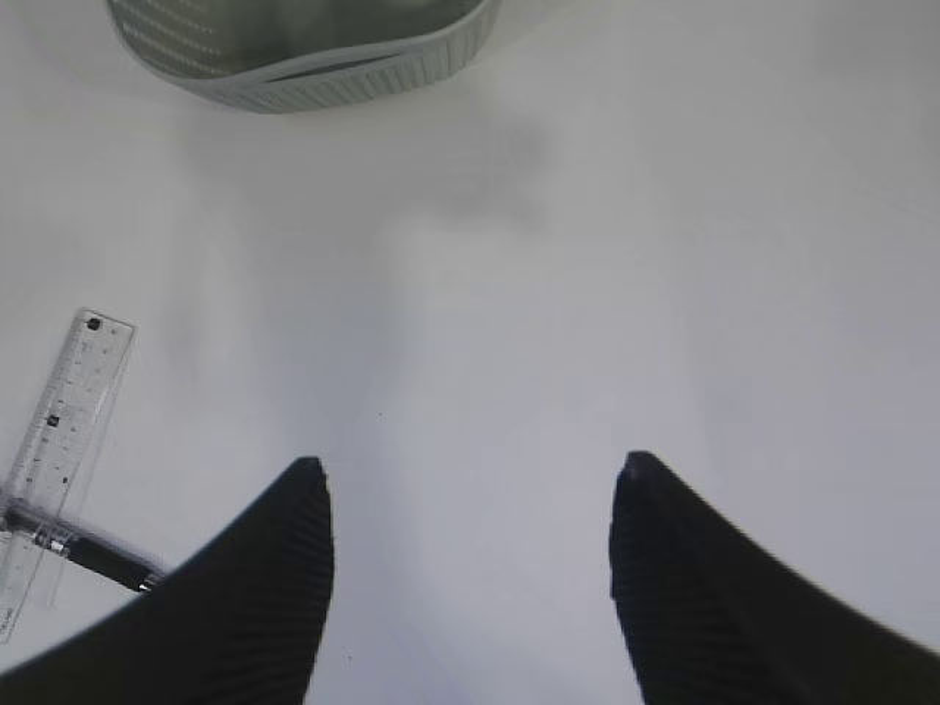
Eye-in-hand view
Input: Does the hand have to go higher or lower in its camera image to point at the black pen? Use a full sentence.
Output: To point straight at the black pen, the robot's hand shifts in its camera picture down.
Input: With respect to the gripper, is the green basket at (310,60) located on the left or on the right? Use a full sentence.
Output: The side of the gripper that the green basket is on is the left.
Input: Does the hand have to go higher or lower in its camera image to point at the green basket? Use a full sentence.
Output: To be aimed dead at the green basket, I should move in my camera view up.
Input: Along the direction of approach, how far does the green basket lie ahead of the tips? Use a full sentence.
Output: The along-axis distance from the fingertips to the green basket works out to 0.160 metres.
Input: How far sideways must you move the gripper to be aligned with the black pen? Use a full sentence.
Output: The horizontal offset in the image from the tool tip to the black pen is 0.177 metres to the left.
